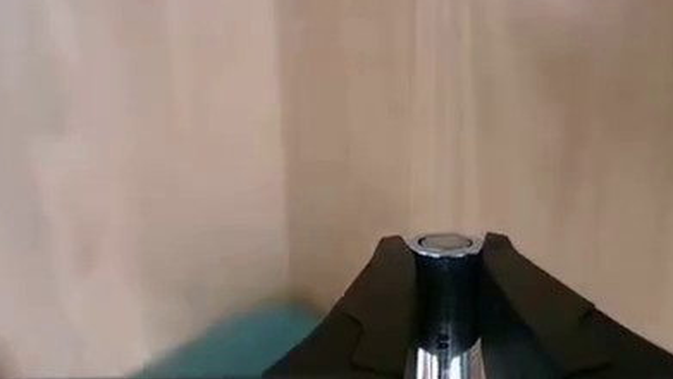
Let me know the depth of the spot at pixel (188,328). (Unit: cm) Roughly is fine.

Close to 25 cm.

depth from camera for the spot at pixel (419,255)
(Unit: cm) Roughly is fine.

Approximately 9 cm.

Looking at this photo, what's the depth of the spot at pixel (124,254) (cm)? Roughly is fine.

Approximately 25 cm.

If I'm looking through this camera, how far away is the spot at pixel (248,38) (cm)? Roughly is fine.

Roughly 18 cm.

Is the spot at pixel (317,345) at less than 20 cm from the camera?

yes

